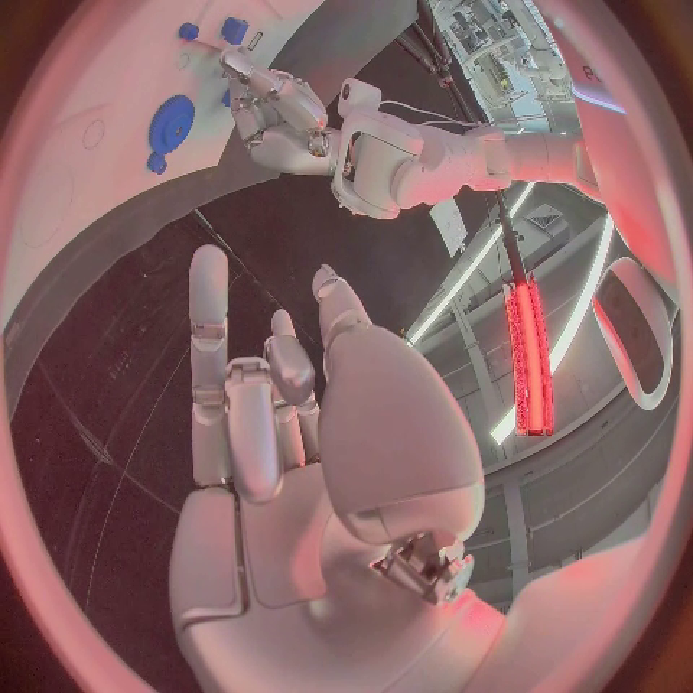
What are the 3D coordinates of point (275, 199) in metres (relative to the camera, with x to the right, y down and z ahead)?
(-0.319, -0.575, 0.829)

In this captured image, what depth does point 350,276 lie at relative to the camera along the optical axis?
1107 mm

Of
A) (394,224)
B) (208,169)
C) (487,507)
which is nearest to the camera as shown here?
(208,169)

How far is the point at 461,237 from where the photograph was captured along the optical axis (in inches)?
43.57

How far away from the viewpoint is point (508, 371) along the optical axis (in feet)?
7.136

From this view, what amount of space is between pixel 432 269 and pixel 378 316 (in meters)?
0.452

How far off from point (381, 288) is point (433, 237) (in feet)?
1.440

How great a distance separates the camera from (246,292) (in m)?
0.952

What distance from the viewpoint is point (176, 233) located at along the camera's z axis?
25.84 inches

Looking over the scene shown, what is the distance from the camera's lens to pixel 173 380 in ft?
1.895

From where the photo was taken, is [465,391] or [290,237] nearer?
[290,237]

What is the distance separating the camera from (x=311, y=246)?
974mm

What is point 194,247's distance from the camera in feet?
2.432

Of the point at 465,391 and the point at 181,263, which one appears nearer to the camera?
the point at 181,263

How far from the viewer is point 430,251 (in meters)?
1.128

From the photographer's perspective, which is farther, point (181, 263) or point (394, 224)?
point (394, 224)

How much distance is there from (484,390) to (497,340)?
0.835 metres

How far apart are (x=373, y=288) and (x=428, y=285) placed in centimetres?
40.3

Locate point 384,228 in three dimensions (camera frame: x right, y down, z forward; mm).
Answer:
(259, -538, 1029)

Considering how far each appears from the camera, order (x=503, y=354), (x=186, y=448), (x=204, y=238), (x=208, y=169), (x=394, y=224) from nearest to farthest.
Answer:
1. (x=208, y=169)
2. (x=186, y=448)
3. (x=204, y=238)
4. (x=394, y=224)
5. (x=503, y=354)

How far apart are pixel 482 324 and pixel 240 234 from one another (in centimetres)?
323.2

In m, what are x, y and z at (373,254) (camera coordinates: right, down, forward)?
(0.195, -0.425, 1.084)

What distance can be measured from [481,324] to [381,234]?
8.276 feet
